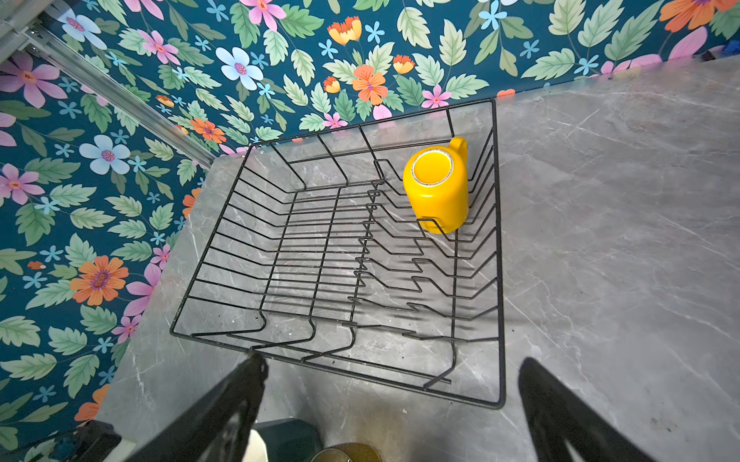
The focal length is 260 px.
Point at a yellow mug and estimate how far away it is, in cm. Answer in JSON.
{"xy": [435, 172], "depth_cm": 31.2}
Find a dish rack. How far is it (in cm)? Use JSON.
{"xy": [325, 283], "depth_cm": 44.4}
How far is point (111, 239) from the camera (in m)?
0.623
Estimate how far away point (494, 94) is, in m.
0.505
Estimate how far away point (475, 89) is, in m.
0.503
